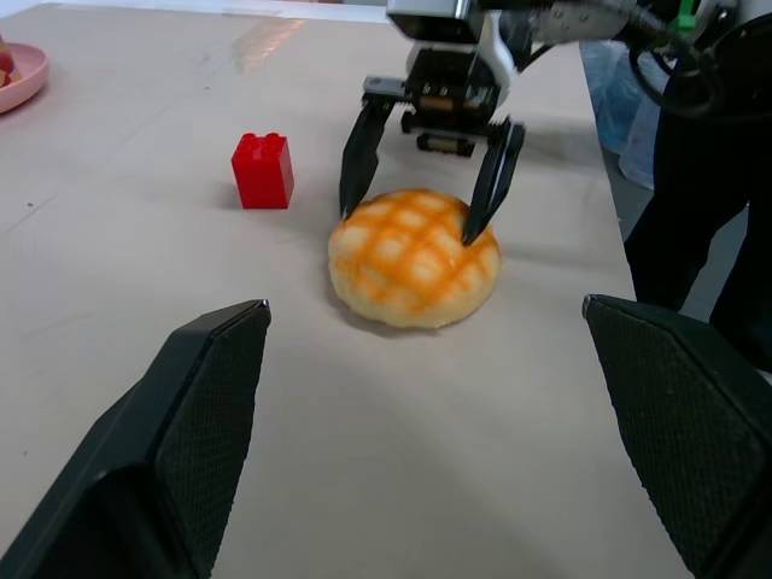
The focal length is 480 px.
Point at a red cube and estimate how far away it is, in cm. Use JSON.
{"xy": [261, 163], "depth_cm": 29.0}
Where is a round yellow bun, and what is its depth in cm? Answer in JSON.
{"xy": [403, 270], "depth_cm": 22.7}
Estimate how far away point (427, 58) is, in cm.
25.1
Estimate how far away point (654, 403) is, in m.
0.077
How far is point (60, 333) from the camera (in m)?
0.243
